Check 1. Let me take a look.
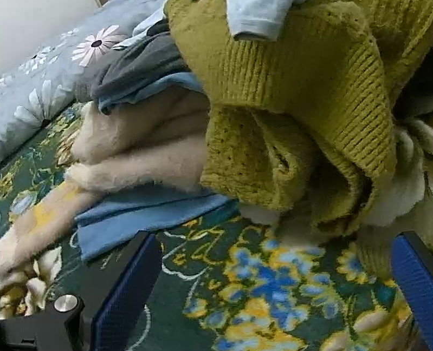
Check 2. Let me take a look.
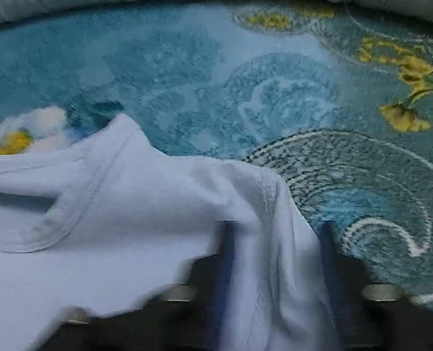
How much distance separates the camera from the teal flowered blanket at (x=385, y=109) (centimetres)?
18.1 centimetres
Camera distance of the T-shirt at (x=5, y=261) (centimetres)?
14.3 centimetres
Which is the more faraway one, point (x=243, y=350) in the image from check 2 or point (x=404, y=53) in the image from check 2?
Point (x=404, y=53) in the image from check 2
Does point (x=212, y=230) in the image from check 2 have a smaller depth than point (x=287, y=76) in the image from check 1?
Yes
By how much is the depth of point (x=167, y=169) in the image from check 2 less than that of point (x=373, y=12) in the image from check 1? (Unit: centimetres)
9.9 centimetres
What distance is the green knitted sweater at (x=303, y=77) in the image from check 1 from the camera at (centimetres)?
19.8 centimetres
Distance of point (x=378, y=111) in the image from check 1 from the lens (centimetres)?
18.7 centimetres
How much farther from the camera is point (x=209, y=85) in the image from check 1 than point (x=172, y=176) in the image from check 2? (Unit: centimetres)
8.5 centimetres
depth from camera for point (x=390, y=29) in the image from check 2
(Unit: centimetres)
23.0 centimetres
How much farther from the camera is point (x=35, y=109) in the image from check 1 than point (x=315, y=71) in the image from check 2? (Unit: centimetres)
42.7 centimetres
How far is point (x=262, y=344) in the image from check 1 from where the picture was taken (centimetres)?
21.0 centimetres
